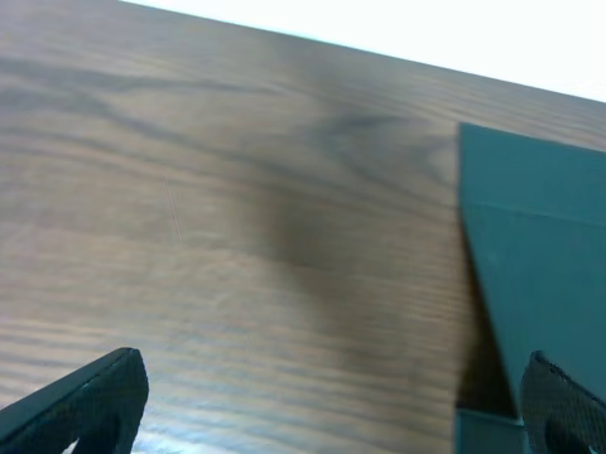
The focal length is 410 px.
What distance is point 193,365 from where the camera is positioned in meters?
0.28

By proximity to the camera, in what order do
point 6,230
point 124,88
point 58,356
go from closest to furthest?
point 58,356 → point 6,230 → point 124,88

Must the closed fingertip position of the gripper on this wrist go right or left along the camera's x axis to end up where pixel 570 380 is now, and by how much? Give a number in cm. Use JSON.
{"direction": "right", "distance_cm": 4.5}

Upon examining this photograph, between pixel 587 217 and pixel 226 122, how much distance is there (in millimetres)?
328

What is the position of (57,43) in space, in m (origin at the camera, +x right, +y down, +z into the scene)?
(-0.199, -0.149, 0.345)

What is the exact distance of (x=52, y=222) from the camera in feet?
0.99

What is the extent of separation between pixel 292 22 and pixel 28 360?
33.0 cm

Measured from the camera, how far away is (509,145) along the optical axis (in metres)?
0.36

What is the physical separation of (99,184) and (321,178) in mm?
167

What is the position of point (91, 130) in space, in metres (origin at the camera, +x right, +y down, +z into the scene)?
(-0.162, -0.074, 0.325)

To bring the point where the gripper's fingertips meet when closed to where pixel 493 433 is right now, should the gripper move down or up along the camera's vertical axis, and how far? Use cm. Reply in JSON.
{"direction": "down", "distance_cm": 9.4}

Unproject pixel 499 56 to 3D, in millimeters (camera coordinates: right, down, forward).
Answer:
(183, -160, 369)

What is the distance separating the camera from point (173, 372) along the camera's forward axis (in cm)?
28.0

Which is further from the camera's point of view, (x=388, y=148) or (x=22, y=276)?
(x=388, y=148)

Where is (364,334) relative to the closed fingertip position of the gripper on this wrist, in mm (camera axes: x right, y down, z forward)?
(40, 46, 206)

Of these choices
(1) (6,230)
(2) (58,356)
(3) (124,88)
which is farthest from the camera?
(3) (124,88)

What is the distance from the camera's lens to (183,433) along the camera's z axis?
270 millimetres

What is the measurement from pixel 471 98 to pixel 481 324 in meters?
0.21

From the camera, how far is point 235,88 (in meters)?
0.35

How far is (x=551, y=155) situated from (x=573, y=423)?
362 millimetres

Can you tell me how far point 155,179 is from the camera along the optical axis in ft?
1.05

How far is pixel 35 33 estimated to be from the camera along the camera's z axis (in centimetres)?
34.5

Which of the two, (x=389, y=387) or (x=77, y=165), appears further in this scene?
(x=77, y=165)

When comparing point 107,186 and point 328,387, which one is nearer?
point 328,387

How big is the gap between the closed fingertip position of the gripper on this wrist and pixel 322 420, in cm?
21.1

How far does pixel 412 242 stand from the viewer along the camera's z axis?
326 millimetres

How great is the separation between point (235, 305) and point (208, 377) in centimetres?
5.1
